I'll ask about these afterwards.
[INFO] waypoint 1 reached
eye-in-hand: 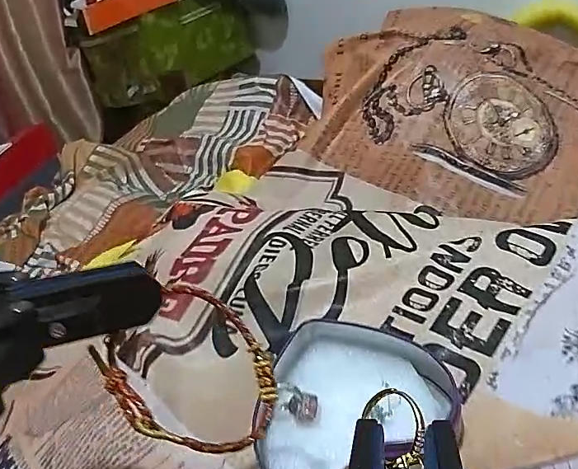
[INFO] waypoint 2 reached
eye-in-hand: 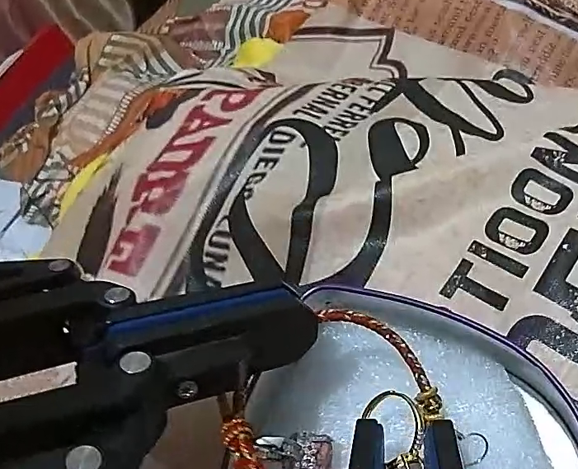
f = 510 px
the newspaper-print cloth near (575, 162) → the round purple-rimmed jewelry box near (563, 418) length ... 0.11 m.
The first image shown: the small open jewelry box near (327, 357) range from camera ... 0.27 m.
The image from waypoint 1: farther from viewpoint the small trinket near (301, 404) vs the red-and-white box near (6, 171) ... The red-and-white box.
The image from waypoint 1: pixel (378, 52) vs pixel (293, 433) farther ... Pixel (378, 52).
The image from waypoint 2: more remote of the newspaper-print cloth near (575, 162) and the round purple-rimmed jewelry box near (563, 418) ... The newspaper-print cloth.
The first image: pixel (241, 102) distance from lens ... 1.07 m.
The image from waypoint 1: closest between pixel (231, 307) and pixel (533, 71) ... Pixel (231, 307).
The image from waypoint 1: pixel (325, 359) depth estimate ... 0.27 m.
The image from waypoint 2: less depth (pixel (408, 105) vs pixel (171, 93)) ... Pixel (408, 105).
